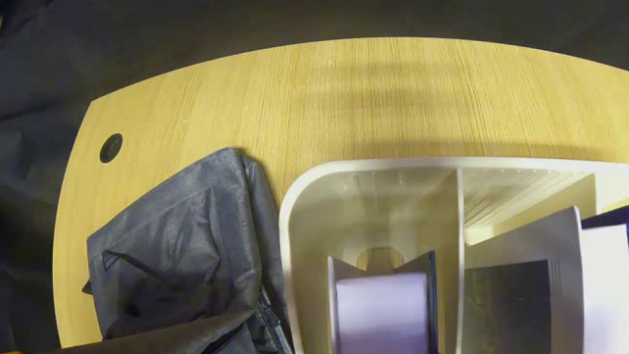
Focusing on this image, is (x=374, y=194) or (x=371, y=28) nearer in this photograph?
(x=374, y=194)

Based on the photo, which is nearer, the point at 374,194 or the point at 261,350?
the point at 374,194

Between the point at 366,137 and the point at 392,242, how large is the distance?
0.143 meters

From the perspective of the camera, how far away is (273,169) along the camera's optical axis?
37.1 centimetres

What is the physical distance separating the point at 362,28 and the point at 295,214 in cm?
38.6

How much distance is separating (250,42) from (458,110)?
321mm

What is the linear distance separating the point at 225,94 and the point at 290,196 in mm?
347

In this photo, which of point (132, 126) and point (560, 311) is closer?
point (560, 311)

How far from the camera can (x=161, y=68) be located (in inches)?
18.26

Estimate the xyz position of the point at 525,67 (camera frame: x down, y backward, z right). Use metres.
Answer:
(-0.204, -0.364, 0.293)

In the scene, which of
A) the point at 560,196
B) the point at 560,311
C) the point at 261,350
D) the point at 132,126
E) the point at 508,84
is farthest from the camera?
the point at 132,126

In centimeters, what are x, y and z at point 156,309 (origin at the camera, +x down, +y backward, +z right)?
(15.1, -28.9, -18.5)

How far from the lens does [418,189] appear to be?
17.7 centimetres

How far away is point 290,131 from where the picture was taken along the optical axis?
0.387m

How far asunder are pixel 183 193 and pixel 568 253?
34.5 cm

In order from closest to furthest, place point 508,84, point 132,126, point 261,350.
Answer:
point 261,350 < point 508,84 < point 132,126

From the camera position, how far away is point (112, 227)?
340 millimetres

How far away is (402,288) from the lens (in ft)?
0.266

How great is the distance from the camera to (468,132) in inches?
13.36

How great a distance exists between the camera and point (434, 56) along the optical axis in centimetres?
39.6

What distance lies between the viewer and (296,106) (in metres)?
0.402

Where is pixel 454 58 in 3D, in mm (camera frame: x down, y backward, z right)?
(-201, -389, 184)

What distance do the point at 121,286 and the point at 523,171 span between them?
41.0cm
